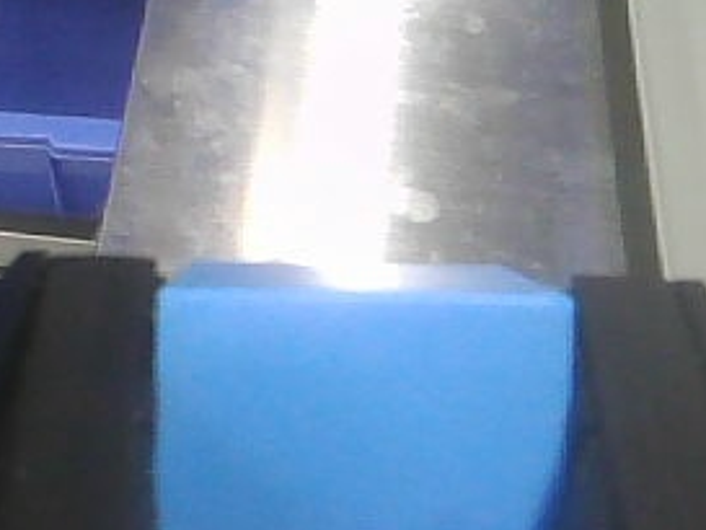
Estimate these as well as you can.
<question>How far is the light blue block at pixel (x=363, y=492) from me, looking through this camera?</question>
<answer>About 10.8 centimeters.</answer>
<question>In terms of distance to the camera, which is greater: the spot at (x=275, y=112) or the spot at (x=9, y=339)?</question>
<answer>The spot at (x=275, y=112).</answer>
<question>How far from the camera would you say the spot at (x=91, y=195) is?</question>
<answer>About 83.6 centimeters.</answer>
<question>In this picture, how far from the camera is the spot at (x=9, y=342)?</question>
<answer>About 10.0 centimeters.</answer>
